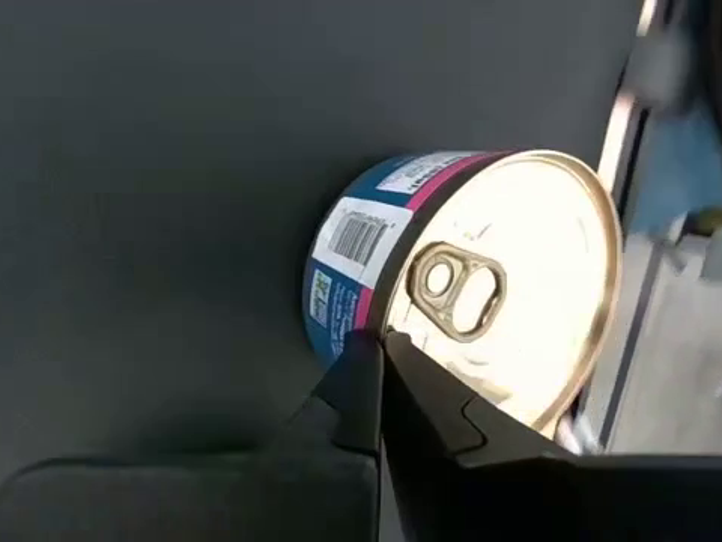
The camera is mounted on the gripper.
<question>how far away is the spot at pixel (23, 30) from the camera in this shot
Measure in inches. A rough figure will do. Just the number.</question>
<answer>4</answer>
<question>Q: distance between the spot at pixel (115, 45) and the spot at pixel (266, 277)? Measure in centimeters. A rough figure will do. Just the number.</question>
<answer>7</answer>
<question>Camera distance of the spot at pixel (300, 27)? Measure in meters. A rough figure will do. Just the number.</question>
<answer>0.12</answer>
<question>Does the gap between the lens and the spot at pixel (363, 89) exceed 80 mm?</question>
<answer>yes</answer>
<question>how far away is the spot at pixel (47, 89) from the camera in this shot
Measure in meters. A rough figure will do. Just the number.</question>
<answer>0.10</answer>
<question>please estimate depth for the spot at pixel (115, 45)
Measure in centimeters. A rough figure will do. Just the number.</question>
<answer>10</answer>
